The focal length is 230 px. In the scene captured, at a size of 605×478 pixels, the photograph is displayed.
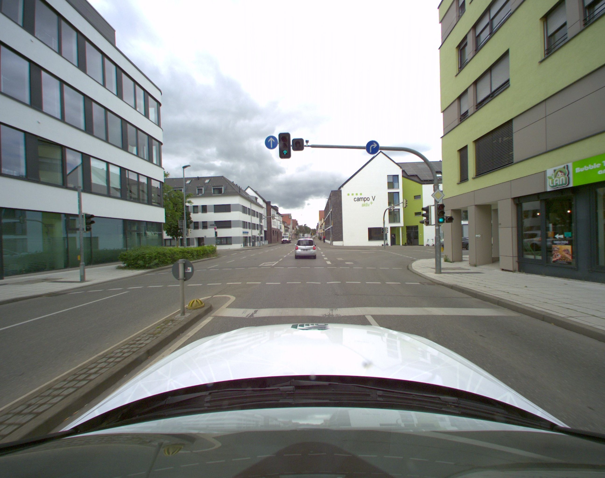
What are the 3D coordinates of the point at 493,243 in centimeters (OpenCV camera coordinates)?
(983, 28, 1190)

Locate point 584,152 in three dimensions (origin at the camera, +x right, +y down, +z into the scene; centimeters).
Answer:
(870, -261, 709)

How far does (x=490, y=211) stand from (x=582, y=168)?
490cm

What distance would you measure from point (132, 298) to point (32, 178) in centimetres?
1071

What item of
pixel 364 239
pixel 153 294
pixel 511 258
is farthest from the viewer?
pixel 364 239

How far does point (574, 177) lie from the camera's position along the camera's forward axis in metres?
7.31

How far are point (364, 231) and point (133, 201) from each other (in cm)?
3181

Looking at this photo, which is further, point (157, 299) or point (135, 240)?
point (135, 240)

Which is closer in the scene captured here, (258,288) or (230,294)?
(230,294)

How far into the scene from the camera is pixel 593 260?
281 inches

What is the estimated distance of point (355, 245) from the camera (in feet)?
122

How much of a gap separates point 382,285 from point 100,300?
343 inches

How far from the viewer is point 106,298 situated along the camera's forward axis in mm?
6941

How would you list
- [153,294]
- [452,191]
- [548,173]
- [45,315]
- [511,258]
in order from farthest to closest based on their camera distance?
[452,191]
[511,258]
[548,173]
[153,294]
[45,315]

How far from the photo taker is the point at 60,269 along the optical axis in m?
15.0

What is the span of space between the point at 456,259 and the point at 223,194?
1383 inches

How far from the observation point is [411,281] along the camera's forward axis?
27.0 ft

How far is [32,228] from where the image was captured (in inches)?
1568

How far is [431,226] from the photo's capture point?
38.6m

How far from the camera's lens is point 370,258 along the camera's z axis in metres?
17.2

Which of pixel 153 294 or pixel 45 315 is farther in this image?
pixel 153 294

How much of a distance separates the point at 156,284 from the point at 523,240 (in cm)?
1573

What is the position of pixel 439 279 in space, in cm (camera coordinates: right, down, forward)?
(482, 151, 822)
